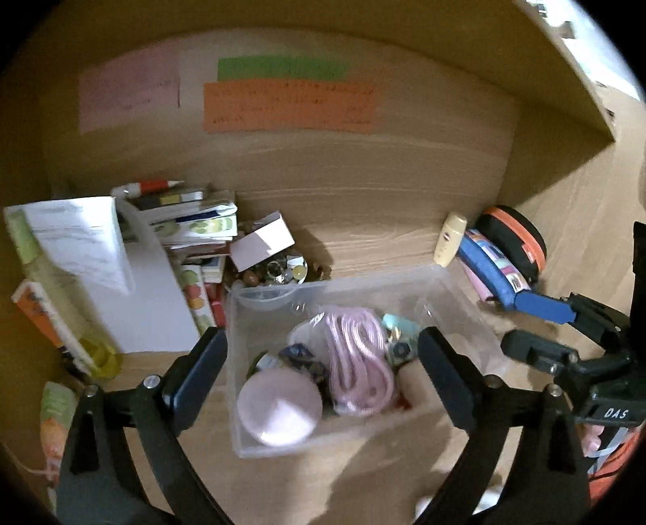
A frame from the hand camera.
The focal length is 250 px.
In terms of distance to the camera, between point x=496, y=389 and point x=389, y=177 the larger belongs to point x=389, y=177.
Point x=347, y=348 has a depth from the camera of 0.23 metres.
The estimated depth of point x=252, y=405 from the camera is 0.14 metres.
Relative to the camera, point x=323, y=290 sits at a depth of 0.27 metres.
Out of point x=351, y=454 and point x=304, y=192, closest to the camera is point x=351, y=454.
